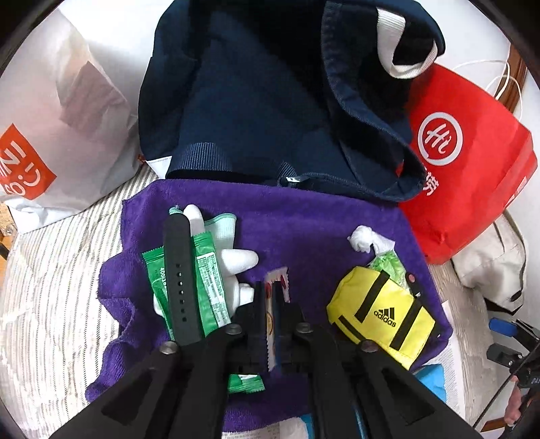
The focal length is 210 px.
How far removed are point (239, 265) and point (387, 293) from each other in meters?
0.14

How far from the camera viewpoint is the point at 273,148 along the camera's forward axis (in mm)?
229

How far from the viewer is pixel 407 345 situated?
0.13 m

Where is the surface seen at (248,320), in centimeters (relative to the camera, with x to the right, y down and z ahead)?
(-0.8, 3.9, 8.7)

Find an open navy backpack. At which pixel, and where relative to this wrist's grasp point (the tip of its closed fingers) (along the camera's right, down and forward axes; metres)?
(253,101), offset (-0.016, -0.196, 0.083)

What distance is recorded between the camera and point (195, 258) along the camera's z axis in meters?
0.14

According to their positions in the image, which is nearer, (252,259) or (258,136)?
(252,259)

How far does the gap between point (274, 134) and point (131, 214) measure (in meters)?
0.19

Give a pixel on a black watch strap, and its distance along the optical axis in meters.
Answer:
[179,270], 0.132 meters

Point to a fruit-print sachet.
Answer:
(277,280)

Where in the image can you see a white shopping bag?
(51,118)

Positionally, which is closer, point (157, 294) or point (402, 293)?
point (157, 294)

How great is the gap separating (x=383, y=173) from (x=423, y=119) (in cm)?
13.3

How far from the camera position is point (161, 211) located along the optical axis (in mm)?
180

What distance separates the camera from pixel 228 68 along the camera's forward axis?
0.18 m

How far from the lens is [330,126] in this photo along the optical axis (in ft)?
0.81

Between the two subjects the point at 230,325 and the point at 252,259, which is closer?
the point at 230,325

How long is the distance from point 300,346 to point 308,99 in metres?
0.27

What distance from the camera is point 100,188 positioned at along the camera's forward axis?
18.7 centimetres

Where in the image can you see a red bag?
[473,162]

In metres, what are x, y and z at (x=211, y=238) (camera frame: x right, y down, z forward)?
(-0.040, 0.003, 0.146)

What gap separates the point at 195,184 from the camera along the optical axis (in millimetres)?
194

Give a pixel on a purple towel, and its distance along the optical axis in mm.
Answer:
(304,230), 233 mm
